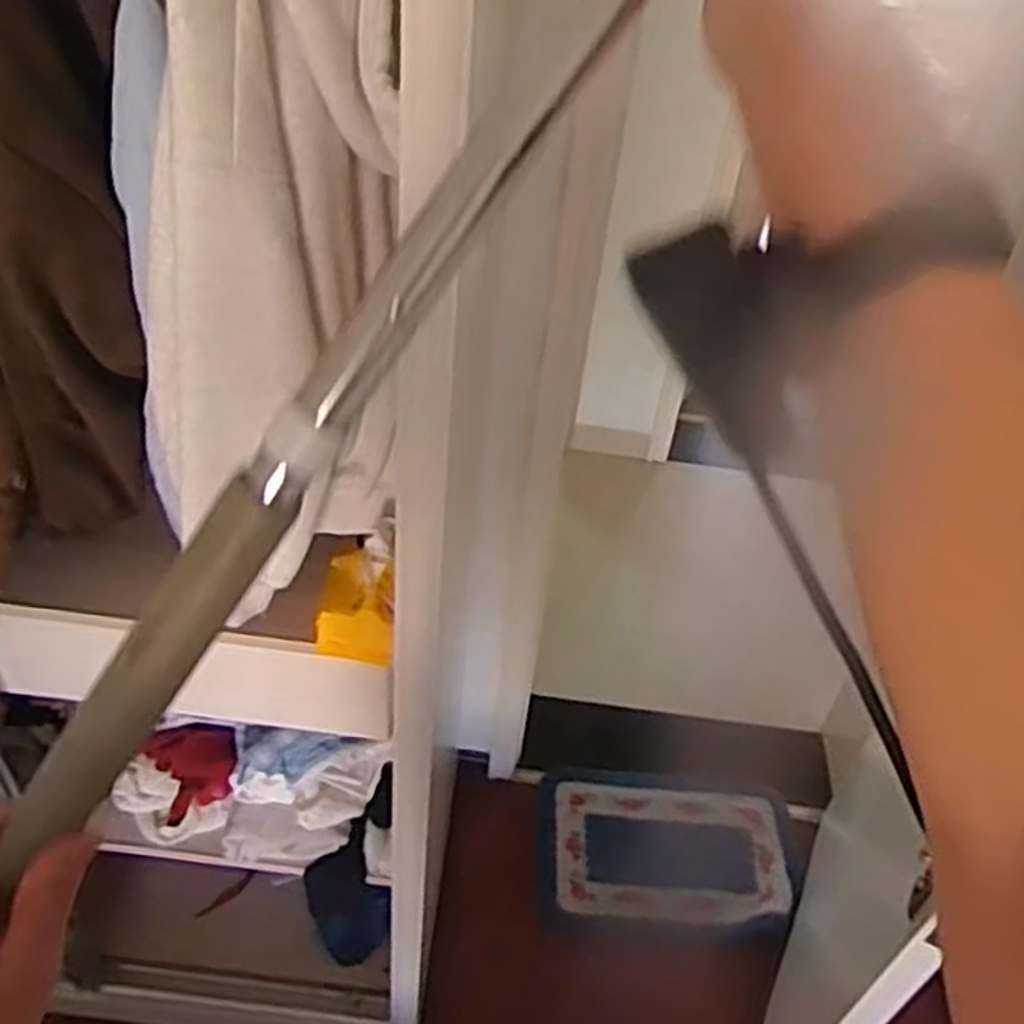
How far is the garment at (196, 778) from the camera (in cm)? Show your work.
Opposite edges: (177, 727), (177, 826)
Physical size ≈ 17.7 cm
Size in the image = 826 - 727 = 99 px
Focal length ≈ 950 px
Depth = focal length × physical size / size in the image = 950 × 17.7 / 99 = 169.8 cm
